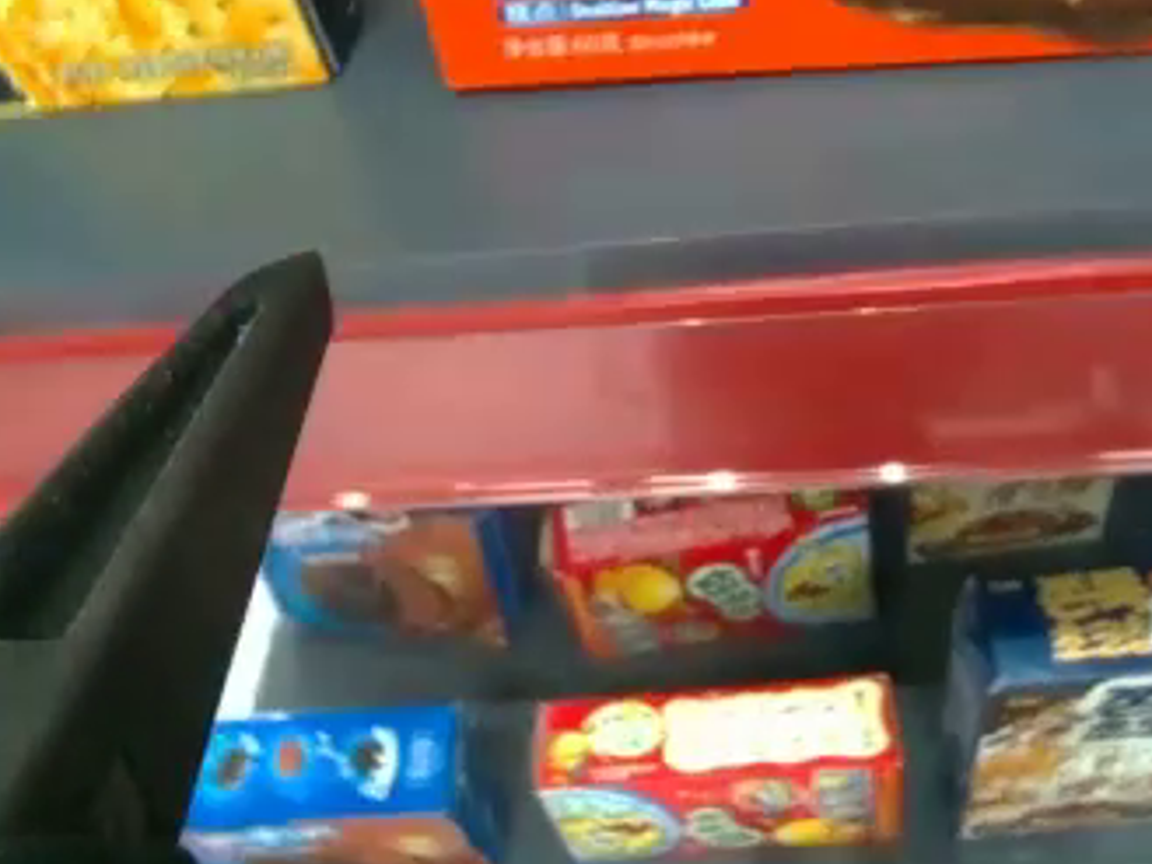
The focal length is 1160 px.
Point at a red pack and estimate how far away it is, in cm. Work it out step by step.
Pixel: (684, 568)
Opposite edges: (559, 582), (866, 558)
Apparent span = √((866 − 559)² + (582 − 558)²) = 308 px
Actual span ≈ 14.7 cm
Depth = focal length × actual span / apparent span = 1160 × 14.7 / 308 = 55.4 cm
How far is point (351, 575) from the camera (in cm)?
56.9
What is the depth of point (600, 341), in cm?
21.1
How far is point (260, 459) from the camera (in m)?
0.110
